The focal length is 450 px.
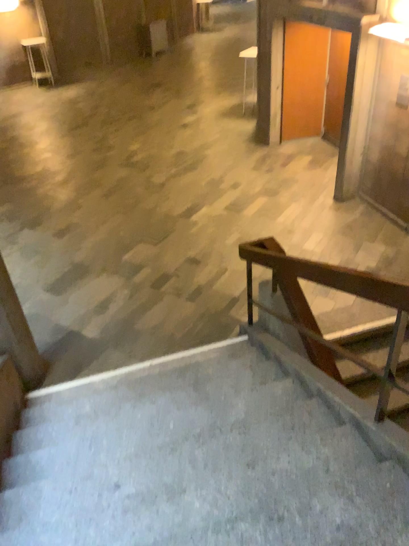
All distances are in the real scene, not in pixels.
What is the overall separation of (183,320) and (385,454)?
2.63m

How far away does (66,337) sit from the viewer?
445cm

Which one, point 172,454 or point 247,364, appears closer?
point 172,454

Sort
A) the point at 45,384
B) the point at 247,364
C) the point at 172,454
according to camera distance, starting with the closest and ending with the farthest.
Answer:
the point at 172,454
the point at 247,364
the point at 45,384

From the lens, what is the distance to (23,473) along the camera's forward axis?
8.34ft

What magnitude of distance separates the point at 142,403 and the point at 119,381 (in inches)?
20.8

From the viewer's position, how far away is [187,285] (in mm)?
4984

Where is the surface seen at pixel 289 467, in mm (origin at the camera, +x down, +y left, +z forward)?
(962, -415, 2182)

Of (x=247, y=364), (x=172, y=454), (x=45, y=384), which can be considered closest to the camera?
(x=172, y=454)

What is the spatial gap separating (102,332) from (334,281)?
9.02 ft

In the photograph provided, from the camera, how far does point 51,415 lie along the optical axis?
3.22 metres

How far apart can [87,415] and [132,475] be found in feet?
2.89

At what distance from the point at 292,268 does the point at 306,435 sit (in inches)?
36.9

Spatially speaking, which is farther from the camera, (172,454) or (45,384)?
(45,384)

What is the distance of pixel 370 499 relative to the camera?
6.27ft

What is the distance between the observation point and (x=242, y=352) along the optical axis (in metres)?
3.81

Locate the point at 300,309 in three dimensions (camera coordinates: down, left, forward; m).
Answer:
(0.30, -0.69, 3.23)

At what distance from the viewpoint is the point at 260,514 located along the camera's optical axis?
193cm

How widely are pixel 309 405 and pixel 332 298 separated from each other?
2205 mm

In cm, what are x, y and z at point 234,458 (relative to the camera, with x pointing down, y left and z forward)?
(99, -16, 233)

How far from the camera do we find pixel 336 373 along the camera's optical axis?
3.32 meters

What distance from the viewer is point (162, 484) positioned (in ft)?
7.34
